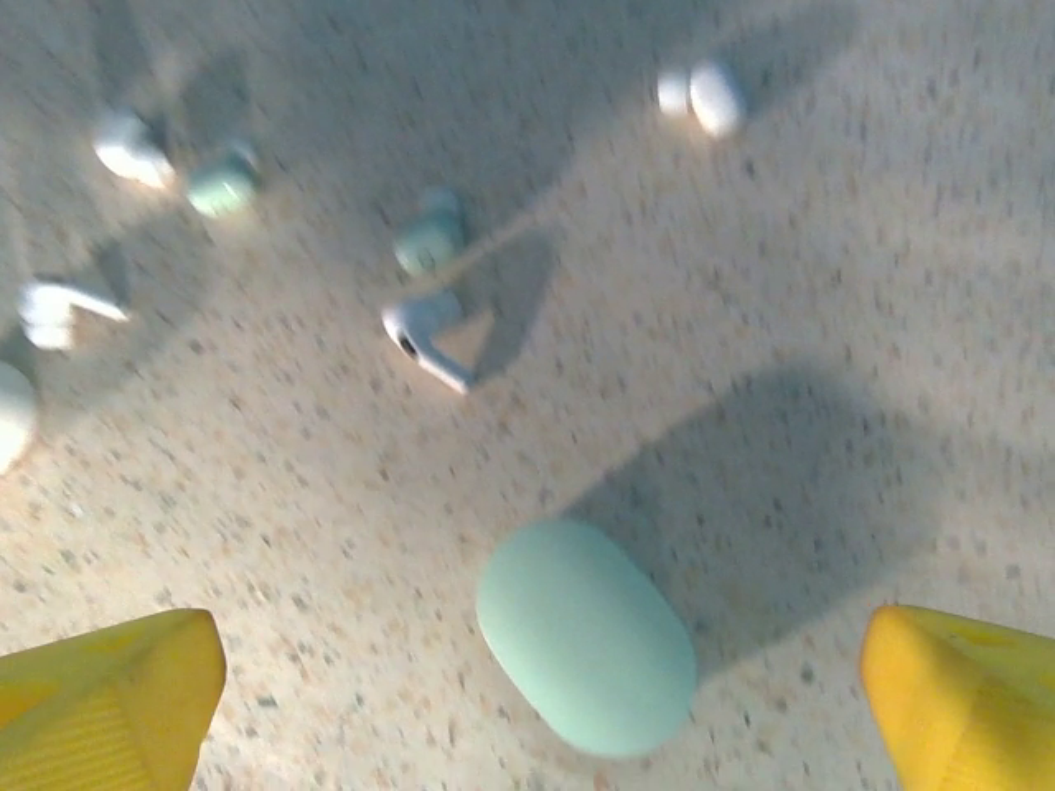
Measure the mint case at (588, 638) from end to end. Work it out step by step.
Real size ≈ 6.7 cm
Opposite edges: (508, 536), (667, 740)
Apparent size = √((667 − 508)² + (740 − 536)²) = 259 px
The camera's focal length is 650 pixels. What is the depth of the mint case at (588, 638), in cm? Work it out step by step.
Distance = focal length × real size / apparent size = 650 × 6.7 / 259 = 16.8 cm
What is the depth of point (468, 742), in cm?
17.3
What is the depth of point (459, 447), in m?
0.19
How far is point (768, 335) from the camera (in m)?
0.18
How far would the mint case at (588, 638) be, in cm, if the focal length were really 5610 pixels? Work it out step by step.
Distance = focal length × real size / apparent size = 5610 × 6.7 / 259 = 145.1 cm
